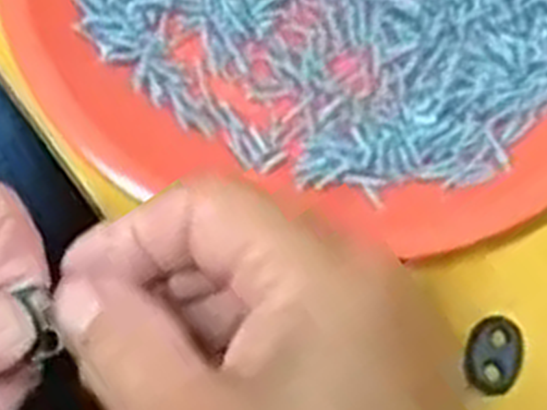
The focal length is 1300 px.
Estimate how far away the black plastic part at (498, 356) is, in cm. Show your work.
Edge pixels: (494, 316), (494, 397)
Real size ≈ 2.3 cm
Size in pixels = 397 − 316 = 81 px
Distance from the camera = focal length × real size ÷ size in pixels = 1300 × 2.3 ÷ 81 = 36.9 cm
